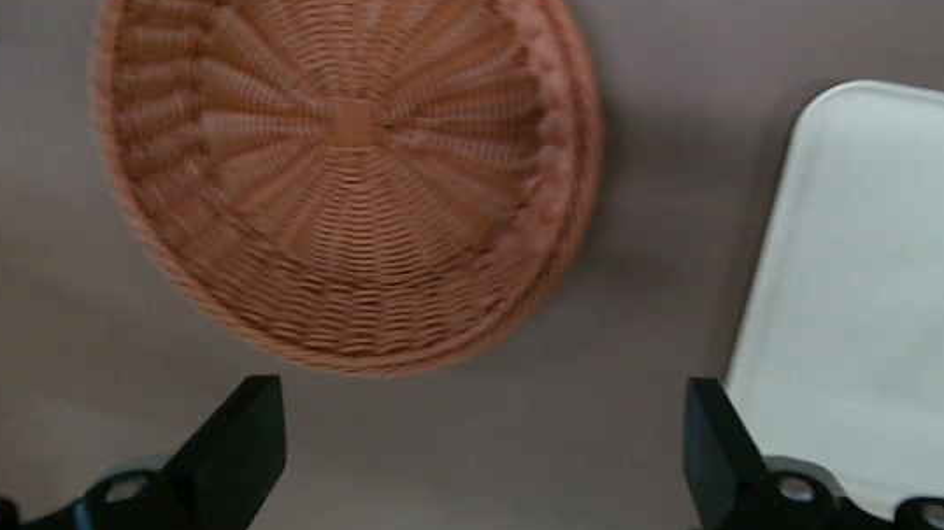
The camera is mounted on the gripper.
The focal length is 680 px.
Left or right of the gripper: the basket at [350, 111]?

left

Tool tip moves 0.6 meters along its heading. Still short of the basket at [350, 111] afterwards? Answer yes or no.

no

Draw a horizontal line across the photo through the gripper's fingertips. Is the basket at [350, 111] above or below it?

above

